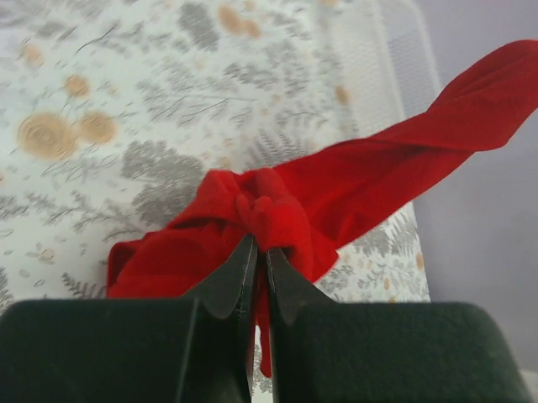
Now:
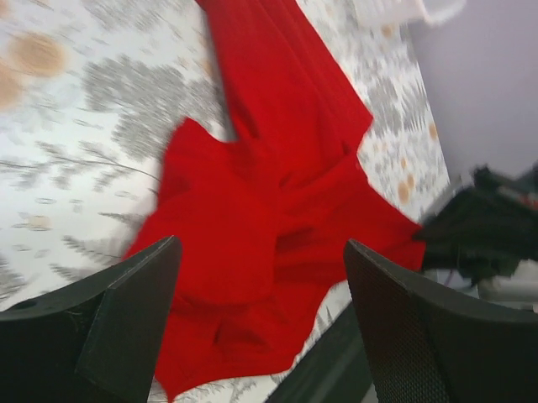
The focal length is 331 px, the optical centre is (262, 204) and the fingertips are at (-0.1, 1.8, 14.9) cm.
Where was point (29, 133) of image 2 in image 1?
[69, 183]
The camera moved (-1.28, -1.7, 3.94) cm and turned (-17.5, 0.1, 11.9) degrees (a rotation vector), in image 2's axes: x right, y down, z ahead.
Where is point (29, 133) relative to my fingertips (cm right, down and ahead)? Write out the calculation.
In image 1: (69, 183)
Lens distortion: small, but the parallax is too slight for a reliable depth
Depth ≈ 21.6 cm
Right of the camera ≈ -15.5 cm
Down from the camera ≈ -4.7 cm
Offset = (right, down, depth) - fingertips = (-15.5, -4.7, 21.6) - (-0.1, 1.8, 14.9) = (-15.4, -6.5, 6.7) cm
Between the fingers? no
